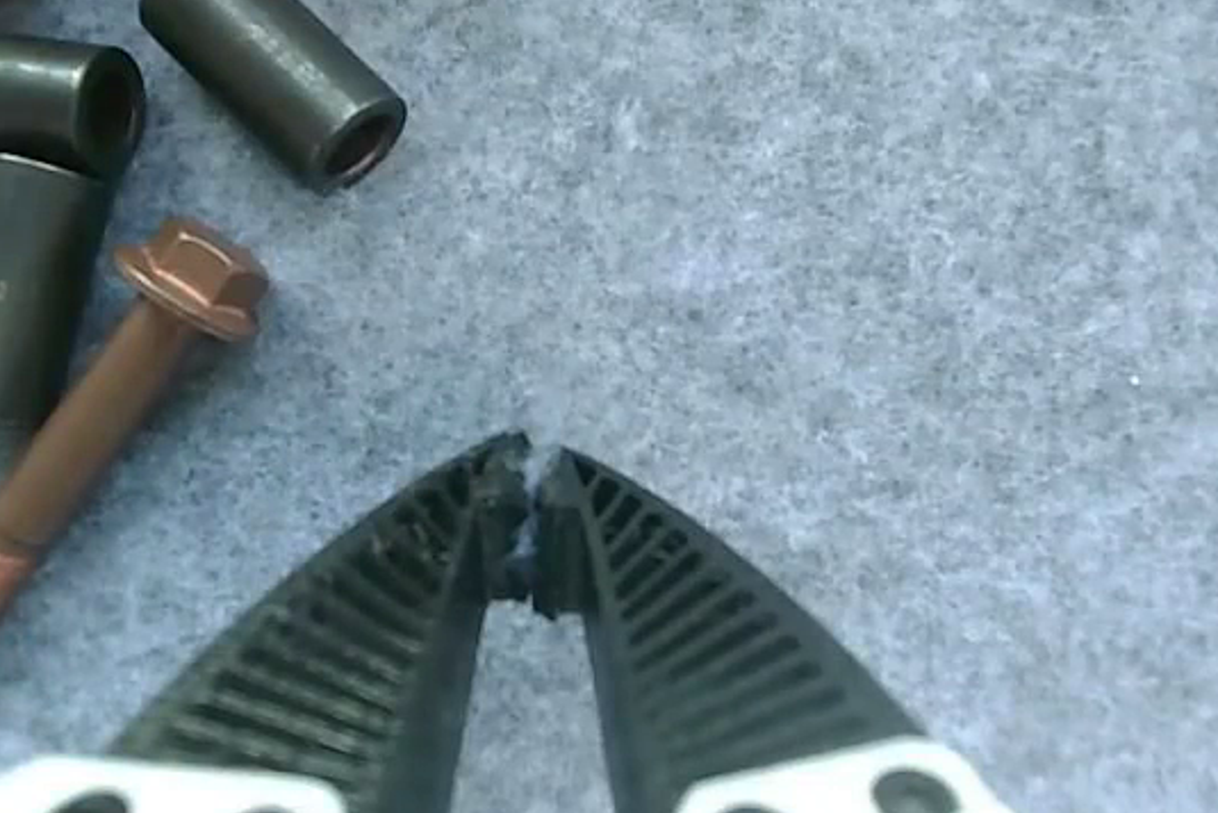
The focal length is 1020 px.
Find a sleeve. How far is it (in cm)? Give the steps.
Position in the image: (269, 62)
Endpoints: (228, 105), (315, 15)
Apparent size = √((315 − 228)² + (105 − 15)²) = 125 px
True size ≈ 1.7 cm
Distance = focal length × true size / apparent size = 1020 × 1.7 / 125 = 13.9 cm
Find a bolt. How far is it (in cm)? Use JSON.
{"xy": [94, 408], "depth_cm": 12.7}
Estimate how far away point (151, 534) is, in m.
0.139
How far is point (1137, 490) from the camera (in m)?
0.136
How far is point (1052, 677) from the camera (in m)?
0.134
